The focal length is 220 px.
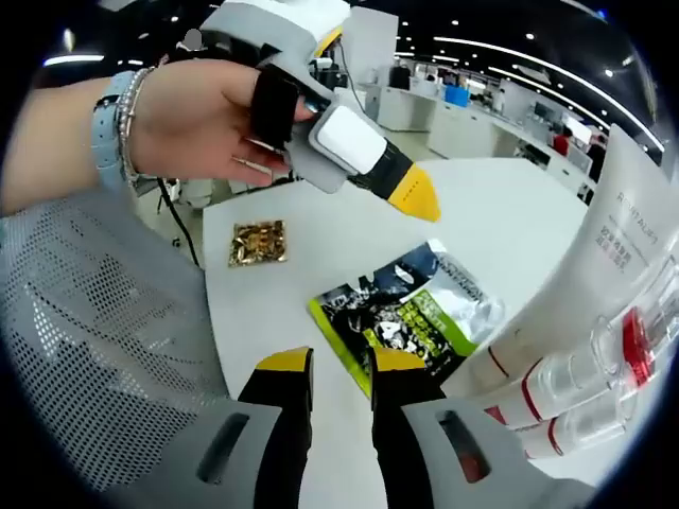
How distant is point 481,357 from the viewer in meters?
0.13

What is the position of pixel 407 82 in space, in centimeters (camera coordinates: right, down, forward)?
(101.7, -260.2, 263.5)

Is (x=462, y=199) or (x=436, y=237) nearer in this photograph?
(x=436, y=237)

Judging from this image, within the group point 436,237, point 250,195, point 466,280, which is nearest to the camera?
point 466,280

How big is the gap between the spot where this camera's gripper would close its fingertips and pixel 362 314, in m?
0.05

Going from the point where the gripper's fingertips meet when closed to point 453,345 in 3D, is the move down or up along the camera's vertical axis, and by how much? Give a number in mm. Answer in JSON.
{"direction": "down", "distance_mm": 21}

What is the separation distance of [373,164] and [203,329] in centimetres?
18.3

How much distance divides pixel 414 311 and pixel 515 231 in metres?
0.25

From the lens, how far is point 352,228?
0.26 metres

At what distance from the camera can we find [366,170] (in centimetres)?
10.0

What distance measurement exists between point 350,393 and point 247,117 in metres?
0.18

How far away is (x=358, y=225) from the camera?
0.26 m

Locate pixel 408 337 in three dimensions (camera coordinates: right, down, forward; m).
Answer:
(0.052, 0.068, 0.161)

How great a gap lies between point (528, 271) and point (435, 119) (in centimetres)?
285.6

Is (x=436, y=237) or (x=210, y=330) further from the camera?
(x=436, y=237)

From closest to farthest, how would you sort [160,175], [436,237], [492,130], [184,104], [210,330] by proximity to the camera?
[184,104] < [160,175] < [210,330] < [436,237] < [492,130]

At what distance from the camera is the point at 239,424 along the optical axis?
0.156ft

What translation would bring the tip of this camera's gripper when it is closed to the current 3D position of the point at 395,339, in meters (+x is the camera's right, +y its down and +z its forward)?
(0.030, 0.013, 0.032)

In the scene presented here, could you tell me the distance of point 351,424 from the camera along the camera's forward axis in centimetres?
11.5

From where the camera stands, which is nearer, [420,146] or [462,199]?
[462,199]

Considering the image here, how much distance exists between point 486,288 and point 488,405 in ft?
0.47

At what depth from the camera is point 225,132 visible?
103 millimetres

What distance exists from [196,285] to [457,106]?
2.93 m

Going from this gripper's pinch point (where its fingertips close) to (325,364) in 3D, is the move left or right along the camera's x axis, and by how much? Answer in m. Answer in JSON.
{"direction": "left", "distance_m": 0.024}

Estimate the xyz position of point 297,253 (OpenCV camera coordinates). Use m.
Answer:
(-0.045, 0.004, 0.225)

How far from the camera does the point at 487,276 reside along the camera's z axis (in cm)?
21.0

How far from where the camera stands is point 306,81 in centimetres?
7.5
